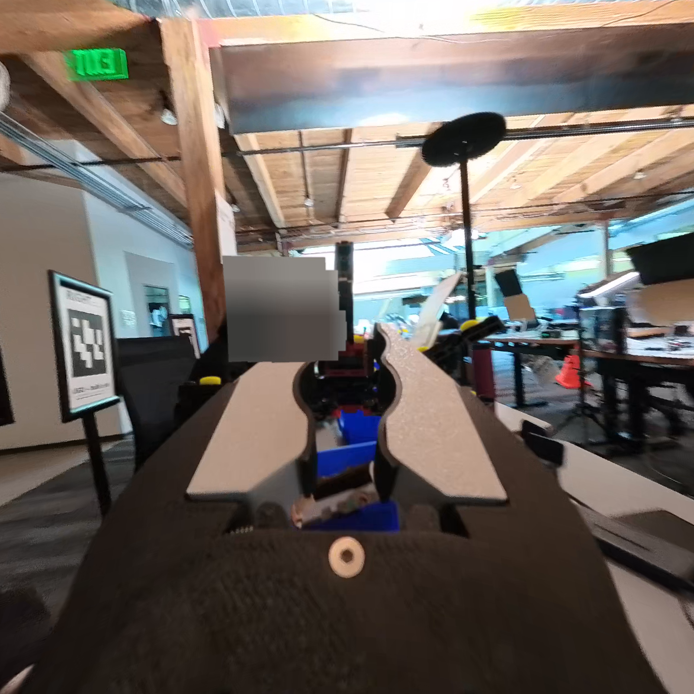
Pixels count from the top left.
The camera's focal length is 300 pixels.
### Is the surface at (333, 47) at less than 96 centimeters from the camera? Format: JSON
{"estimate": false}

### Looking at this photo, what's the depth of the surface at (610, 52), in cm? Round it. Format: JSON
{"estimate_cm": 210}

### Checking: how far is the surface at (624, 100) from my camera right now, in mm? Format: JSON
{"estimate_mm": 2139}

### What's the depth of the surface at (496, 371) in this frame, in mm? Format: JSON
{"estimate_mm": 4932}

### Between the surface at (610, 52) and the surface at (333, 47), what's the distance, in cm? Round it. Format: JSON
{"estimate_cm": 193}

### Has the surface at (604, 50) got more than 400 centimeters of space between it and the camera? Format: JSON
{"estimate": false}

